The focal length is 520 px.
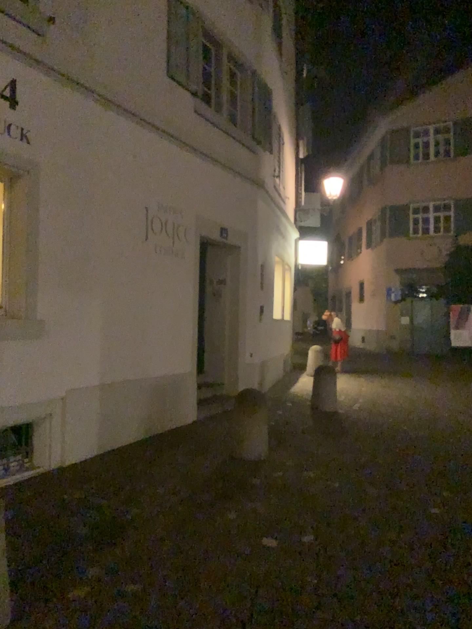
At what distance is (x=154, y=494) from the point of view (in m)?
4.14

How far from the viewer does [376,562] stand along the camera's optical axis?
3205mm

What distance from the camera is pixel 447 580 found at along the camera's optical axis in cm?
304

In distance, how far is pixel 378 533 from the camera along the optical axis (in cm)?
361

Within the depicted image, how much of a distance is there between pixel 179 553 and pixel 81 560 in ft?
1.89

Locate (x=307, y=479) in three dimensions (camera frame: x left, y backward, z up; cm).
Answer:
(-64, -461, -152)

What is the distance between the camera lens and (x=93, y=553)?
316 centimetres

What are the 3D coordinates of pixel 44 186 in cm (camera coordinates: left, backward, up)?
(167, -455, 106)

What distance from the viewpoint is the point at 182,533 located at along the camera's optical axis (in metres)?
3.44

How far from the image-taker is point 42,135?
176 inches

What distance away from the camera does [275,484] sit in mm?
4441

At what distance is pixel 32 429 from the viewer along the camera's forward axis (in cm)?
453

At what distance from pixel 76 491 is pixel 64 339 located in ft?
4.40

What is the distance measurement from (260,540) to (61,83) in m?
4.09

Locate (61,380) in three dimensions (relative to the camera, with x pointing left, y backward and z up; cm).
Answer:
(157, -471, -66)
